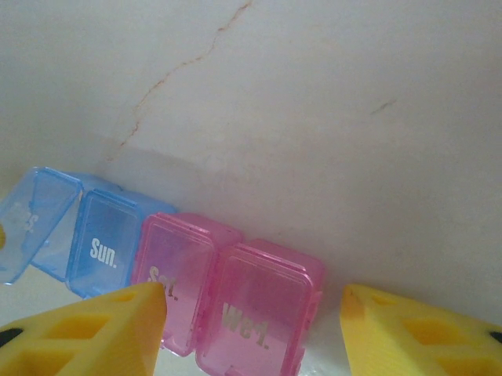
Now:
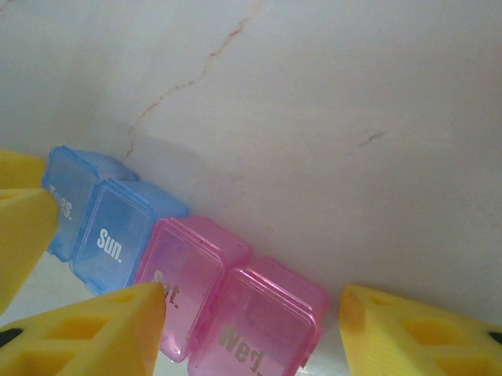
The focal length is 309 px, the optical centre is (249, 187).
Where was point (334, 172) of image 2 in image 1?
[346, 142]
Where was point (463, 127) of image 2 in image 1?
[476, 92]
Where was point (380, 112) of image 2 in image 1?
[392, 81]
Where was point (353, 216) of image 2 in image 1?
[365, 185]
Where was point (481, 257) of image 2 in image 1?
[494, 220]
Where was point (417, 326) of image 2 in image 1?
on the gripper
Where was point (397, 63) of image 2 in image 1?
[408, 31]
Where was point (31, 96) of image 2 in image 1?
[31, 78]
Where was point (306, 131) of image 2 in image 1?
[317, 102]
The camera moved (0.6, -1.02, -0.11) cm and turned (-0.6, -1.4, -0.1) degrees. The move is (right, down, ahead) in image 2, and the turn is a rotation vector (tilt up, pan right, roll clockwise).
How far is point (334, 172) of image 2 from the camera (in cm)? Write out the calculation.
Same point in image 1: (346, 142)
Lens distortion: small
With the camera's turn undone = (346, 142) rotated by (0.6, 1.4, 0.1) degrees = (355, 138)
Shift in y = 138 − 172 = -34 px
Pixels from centre = 138 − 187 = -49 px
Depth = (focal length × move down − pixels from centre × move ahead) ÷ shift = (309 × (-1.02) − (-49) × (-0.11)) ÷ (-34) = (-315.18 − 5.39) ÷ (-34) = -320.57 ÷ (-34) = 9.4 cm
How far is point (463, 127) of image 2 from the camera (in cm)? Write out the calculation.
Same point in image 1: (476, 92)
Lens distortion: small
With the camera's turn undone = (476, 92) rotated by (0.6, 1.4, 0.1) degrees = (489, 87)
Shift in y = 87 − 127 = -40 px
Pixels from centre = 87 − 187 = -100 px
Depth = (focal length × move down − pixels from centre × move ahead) ÷ shift = (309 × (-1.02) − (-100) × (-0.11)) ÷ (-40) = (-315.18 − 11) ÷ (-40) = -326.18 ÷ (-40) = 8.2 cm
